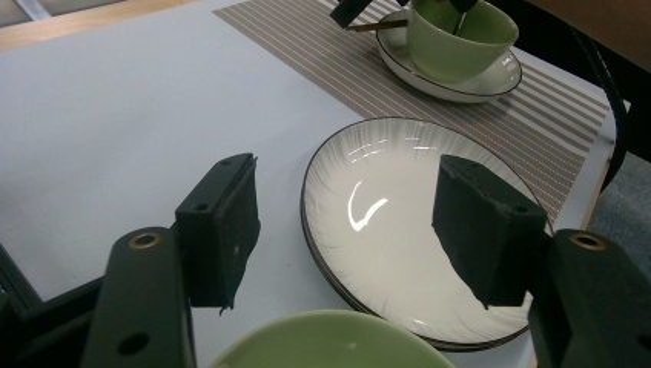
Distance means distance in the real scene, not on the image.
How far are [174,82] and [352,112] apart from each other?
0.180m

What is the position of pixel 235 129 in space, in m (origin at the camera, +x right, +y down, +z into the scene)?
(-0.081, -0.049, 0.303)

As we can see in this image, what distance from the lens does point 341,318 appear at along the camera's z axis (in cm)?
14.5

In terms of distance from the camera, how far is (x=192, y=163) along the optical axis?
272 millimetres

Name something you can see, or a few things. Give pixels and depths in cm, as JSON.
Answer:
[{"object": "cup", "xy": [456, 39], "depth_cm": 32.8}, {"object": "white plate", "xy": [384, 230], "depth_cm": 24.9}]

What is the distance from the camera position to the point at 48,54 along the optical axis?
325 mm

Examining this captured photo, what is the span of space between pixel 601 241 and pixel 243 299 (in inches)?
7.53

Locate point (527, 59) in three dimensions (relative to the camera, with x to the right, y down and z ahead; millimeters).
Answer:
(291, -180, 475)

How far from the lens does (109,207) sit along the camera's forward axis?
0.237m

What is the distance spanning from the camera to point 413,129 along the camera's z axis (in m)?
0.288

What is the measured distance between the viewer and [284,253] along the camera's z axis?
0.236 meters

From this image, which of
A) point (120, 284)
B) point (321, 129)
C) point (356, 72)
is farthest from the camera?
point (356, 72)

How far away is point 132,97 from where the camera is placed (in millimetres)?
307

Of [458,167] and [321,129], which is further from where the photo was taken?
[321,129]

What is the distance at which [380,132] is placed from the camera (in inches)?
11.14

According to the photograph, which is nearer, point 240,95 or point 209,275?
point 209,275

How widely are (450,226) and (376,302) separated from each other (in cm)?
12.5

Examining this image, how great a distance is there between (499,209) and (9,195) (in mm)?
301
